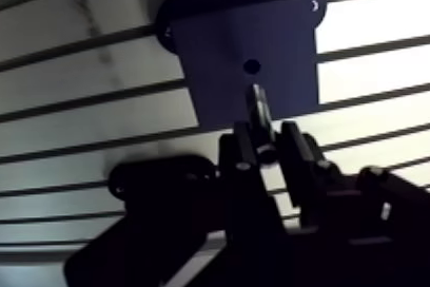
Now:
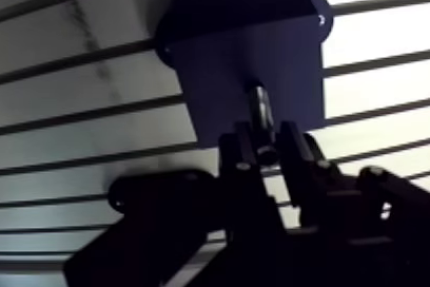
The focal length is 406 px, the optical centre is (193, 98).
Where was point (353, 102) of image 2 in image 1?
[347, 87]
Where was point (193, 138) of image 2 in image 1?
[194, 123]
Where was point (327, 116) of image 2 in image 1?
[322, 101]
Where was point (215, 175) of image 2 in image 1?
[215, 164]
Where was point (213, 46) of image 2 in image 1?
[212, 26]
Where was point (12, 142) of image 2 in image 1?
[14, 130]
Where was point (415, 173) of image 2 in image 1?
[410, 160]
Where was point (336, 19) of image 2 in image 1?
[329, 6]
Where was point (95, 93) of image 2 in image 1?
[97, 78]
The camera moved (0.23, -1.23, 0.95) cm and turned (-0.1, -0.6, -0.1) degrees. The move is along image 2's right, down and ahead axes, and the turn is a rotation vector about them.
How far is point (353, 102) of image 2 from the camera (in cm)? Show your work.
Match in image 1: (347, 87)
Lens distortion: too large to triangulate
Depth by eye ≈ 30.2 cm
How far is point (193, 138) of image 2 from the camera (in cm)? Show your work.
Match in image 1: (194, 123)
Lens distortion: small
Corrected for the turn = (194, 123) rotated by (0.1, 0.6, 0.1) degrees = (198, 122)
Disparity in y = 122 - 138 = -16 px
Pixels from centre = 122 - 98 = 24 px
Depth = (focal length · move down - pixels from centre · move ahead) / disparity = (406 · (-1.23) - 24 · 0.95) / (-16) = (-499.38 - 22.8) / (-16) = -522.18 / (-16) = 32.6 cm
